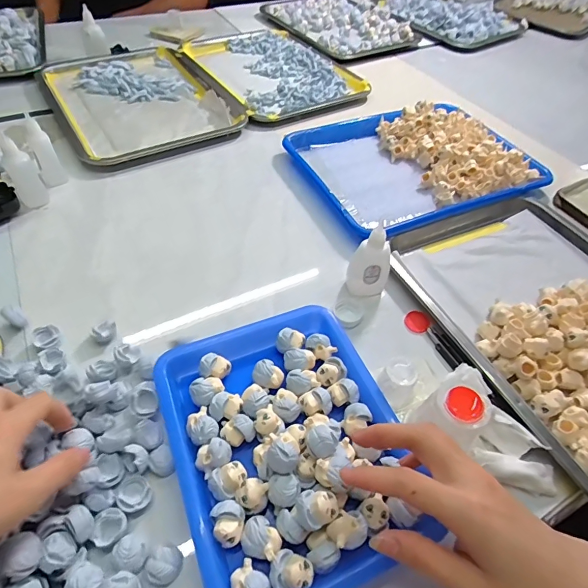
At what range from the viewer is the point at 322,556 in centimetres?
26.3

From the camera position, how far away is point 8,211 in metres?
0.47

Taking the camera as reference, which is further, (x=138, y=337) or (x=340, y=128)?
(x=340, y=128)

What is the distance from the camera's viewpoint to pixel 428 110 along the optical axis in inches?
24.45

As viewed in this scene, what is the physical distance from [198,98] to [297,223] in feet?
1.18

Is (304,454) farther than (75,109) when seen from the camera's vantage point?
No

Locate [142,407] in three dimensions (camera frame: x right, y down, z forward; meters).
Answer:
(-0.126, 0.095, 0.330)

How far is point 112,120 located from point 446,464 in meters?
0.65

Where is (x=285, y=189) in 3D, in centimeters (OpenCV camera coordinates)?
(-1.2, -14.5, 55.3)

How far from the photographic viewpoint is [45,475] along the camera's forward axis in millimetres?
236

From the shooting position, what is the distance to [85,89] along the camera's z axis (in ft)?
2.28

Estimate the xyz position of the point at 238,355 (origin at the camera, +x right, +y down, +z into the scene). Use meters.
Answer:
(-0.052, 0.058, 0.373)

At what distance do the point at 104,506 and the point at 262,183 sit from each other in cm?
42.5

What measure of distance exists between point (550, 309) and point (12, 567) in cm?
47.4

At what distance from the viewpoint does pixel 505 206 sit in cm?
54.0

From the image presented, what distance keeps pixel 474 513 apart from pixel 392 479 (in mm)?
45

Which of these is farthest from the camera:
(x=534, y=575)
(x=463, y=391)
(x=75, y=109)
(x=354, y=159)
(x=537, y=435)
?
(x=75, y=109)

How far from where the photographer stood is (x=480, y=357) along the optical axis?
371mm

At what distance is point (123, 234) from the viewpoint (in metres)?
0.48

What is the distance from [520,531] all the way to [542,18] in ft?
4.22

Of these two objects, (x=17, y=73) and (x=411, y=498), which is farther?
(x=17, y=73)

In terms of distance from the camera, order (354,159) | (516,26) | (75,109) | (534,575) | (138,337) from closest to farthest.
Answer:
(534,575)
(138,337)
(354,159)
(75,109)
(516,26)

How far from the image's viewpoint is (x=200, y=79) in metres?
0.73
